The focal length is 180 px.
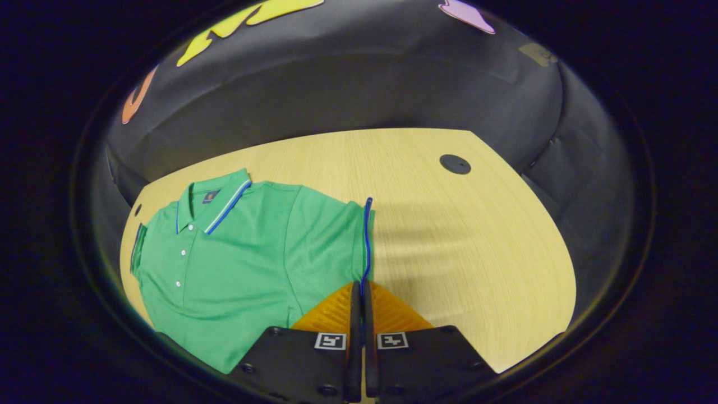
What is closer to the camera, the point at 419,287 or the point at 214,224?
the point at 419,287

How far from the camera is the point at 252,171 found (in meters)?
0.270

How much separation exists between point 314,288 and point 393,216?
11.5 centimetres

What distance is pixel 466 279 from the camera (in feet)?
0.442

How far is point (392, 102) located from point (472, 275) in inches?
14.04

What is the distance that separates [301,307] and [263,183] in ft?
0.654

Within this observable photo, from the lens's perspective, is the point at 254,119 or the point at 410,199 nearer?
the point at 410,199

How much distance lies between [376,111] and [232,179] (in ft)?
1.008

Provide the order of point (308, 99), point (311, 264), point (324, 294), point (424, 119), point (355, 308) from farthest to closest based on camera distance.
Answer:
point (424, 119), point (308, 99), point (311, 264), point (324, 294), point (355, 308)

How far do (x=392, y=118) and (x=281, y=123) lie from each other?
0.766 feet

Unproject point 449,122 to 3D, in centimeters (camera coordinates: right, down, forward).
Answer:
(20.9, -22.5, 34.3)

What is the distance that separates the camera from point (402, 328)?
2.88 inches

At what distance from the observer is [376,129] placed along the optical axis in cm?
35.2

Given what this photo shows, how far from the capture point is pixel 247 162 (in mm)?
292

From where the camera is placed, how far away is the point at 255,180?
251mm

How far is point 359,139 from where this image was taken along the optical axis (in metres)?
0.321

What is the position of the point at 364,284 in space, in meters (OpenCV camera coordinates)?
(0.004, 0.069, 0.131)

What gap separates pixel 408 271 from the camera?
0.485 feet

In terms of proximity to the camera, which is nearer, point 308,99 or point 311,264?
point 311,264

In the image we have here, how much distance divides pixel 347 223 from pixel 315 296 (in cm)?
9.2

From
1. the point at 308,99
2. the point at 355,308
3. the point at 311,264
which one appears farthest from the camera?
the point at 308,99

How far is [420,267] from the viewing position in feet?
0.489

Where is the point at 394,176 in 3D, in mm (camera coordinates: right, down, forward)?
(47, -48, 241)
